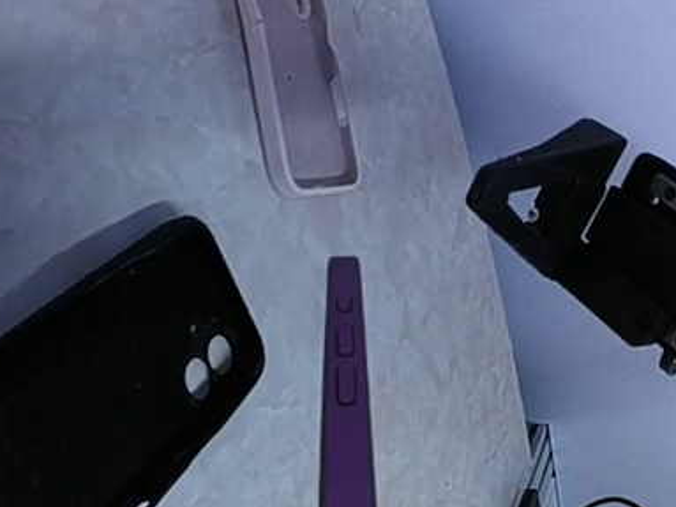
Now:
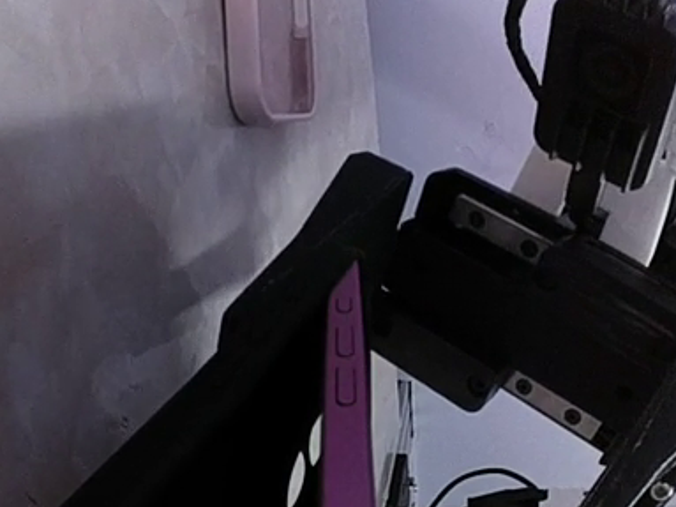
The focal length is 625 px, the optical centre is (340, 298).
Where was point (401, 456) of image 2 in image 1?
[530, 491]
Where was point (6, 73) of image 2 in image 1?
[84, 184]
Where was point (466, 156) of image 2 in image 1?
hidden
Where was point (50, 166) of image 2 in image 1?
[117, 234]
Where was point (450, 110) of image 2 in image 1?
hidden
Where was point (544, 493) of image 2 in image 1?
out of view
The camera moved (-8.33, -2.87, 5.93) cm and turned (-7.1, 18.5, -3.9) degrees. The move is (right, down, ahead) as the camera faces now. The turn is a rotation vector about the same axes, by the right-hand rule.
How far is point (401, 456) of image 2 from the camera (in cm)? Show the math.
In image 1: (530, 491)
Lens distortion: too large to triangulate
Estimated depth ≈ 63.8 cm
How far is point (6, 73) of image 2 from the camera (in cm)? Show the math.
In image 1: (84, 184)
Lens distortion: too large to triangulate
Estimated depth ≈ 10.0 cm
